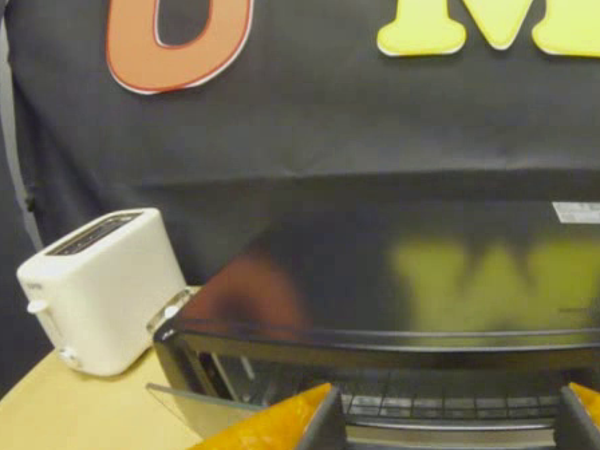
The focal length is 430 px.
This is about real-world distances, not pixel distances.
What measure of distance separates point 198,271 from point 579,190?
58.8 centimetres

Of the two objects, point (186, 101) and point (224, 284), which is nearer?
point (224, 284)

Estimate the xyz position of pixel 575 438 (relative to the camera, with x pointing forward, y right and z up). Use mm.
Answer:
(96, 77, -78)

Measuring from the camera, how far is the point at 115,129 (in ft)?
2.17

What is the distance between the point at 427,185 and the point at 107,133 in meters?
0.54

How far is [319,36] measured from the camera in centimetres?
53.6

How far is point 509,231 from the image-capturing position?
279mm

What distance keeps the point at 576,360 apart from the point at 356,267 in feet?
0.48

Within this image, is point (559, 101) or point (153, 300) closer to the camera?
point (559, 101)

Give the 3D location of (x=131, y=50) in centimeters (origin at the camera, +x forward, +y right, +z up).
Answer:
(61.9, -30.8, 31.5)

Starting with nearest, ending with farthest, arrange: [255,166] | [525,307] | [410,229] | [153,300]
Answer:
[525,307], [410,229], [153,300], [255,166]

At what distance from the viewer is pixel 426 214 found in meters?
0.34

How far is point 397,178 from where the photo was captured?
0.55m

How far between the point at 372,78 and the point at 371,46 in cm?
5.1

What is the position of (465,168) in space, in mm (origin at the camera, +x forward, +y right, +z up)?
(521, 209, 86)

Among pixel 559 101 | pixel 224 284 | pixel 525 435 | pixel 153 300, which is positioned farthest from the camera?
pixel 153 300

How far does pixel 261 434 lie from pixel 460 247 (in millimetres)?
199

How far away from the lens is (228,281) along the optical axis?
0.27 meters

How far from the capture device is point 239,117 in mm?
596

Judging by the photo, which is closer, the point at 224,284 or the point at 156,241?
the point at 224,284

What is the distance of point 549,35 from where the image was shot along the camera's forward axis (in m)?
0.44

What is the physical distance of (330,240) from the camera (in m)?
0.31

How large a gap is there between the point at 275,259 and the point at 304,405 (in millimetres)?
160
